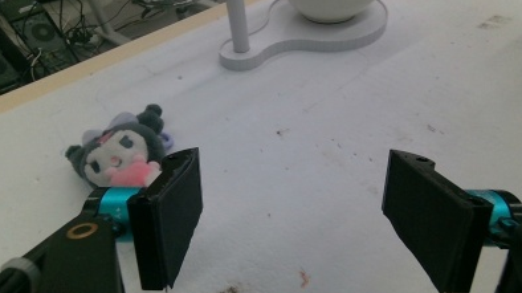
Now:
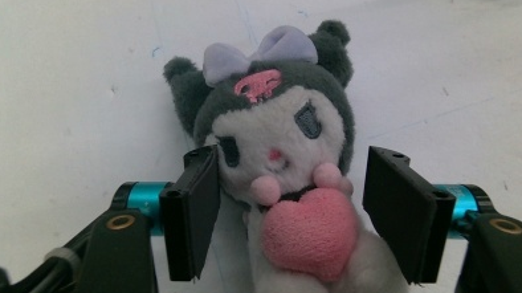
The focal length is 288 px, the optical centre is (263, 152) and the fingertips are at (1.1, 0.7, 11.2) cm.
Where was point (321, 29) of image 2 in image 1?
[145, 110]
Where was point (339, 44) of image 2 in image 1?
[154, 113]
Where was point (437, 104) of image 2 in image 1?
[223, 125]
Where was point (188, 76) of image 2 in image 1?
[77, 150]
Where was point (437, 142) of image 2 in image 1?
[226, 142]
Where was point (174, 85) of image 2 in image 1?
[71, 158]
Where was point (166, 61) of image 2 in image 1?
[65, 150]
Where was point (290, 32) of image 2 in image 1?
[123, 114]
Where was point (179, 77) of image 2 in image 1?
[73, 153]
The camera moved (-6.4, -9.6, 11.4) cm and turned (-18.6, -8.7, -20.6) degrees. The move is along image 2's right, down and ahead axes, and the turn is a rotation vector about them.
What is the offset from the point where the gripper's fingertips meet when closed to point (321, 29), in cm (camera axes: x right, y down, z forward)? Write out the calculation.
Same point in image 1: (145, 110)
Lens distortion: small
Corrected for the turn = (145, 110) rotated by (18.6, 8.7, 20.6) degrees = (222, -24)
Disparity in x = 222 − 321 = -99 px
Pixels from centre = 222 − 263 = -41 px
Depth = (focal length × move right − pixels from centre × move ahead) ÷ disparity = (288 × (-6.4) − (-41) × 11.4) ÷ (-99) = (-1843.2 − (-467.4)) ÷ (-99) = -1375.8 ÷ (-99) = 13.9 cm
Right of the camera = (x − centre x) × depth ÷ focal length = (321 − 263) × 13.9 ÷ 288 = 2.8 cm
Down from the camera = (y − centre y) × depth ÷ focal length = (29 − 152) × 13.9 ÷ 288 = -5.9 cm
From the fingertips = (right, down, depth) − fingertips = (2.8, -5.9, 13.9) − (1.1, 0.7, 11.2) = (1.7, -6.6, 2.7) cm
Would the fingertips close on that exact spot? no
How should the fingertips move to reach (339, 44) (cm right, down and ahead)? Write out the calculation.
Same point in image 1: (154, 113)
Lens distortion: small
Corrected for the turn = (154, 113) rotated by (18.6, 8.7, 20.6) degrees = (230, -17)
Disparity in x = 230 − 339 = -109 px
Pixels from centre = 230 − 263 = -33 px
Depth = (focal length × move right − pixels from centre × move ahead) ÷ disparity = (288 × (-6.4) − (-33) × 11.4) ÷ (-109) = (-1843.2 − (-376.2)) ÷ (-109) = -1467 ÷ (-109) = 13.5 cm
Right of the camera = (x − centre x) × depth ÷ focal length = (339 − 263) × 13.5 ÷ 288 = 3.6 cm
Down from the camera = (y − centre y) × depth ÷ focal length = (44 − 152) × 13.5 ÷ 288 = -5.1 cm
From the fingertips = (right, down, depth) − fingertips = (3.6, -5.1, 13.5) − (1.1, 0.7, 11.2) = (2.5, -5.8, 2.3) cm
Would the fingertips close on that exact spot? no
